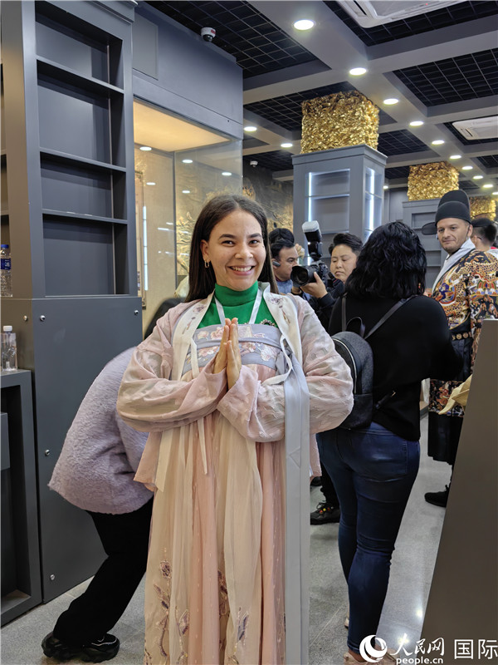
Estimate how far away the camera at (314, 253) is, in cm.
270.0
